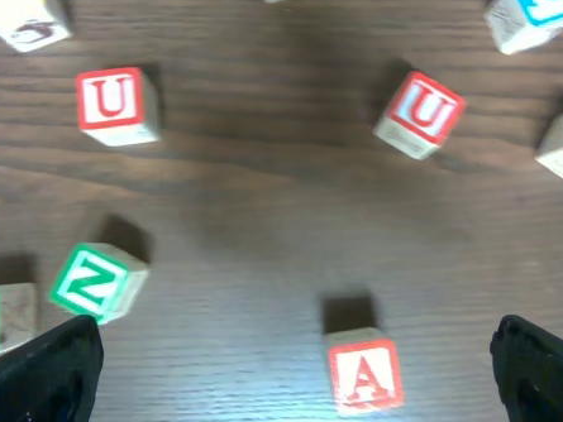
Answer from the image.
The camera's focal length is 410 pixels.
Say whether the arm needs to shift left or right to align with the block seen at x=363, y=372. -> right
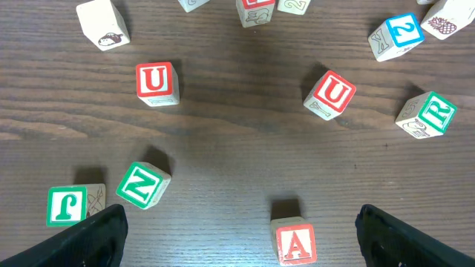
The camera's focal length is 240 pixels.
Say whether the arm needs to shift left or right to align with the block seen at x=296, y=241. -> right
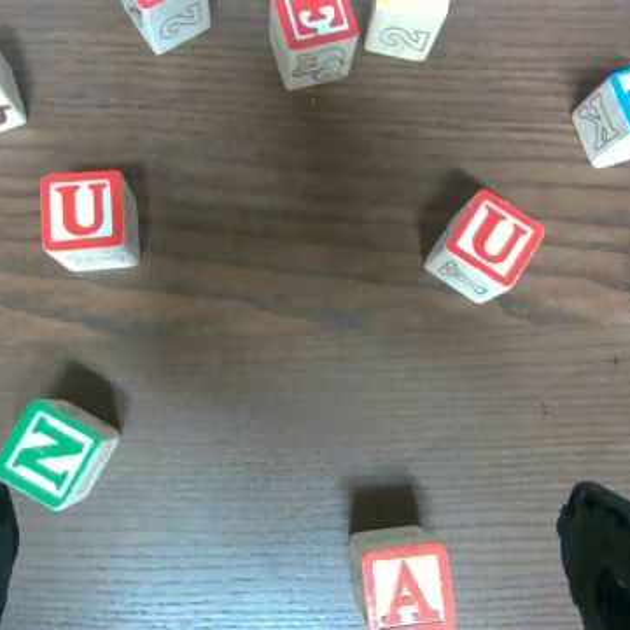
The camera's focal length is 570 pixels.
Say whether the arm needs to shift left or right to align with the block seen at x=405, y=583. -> right
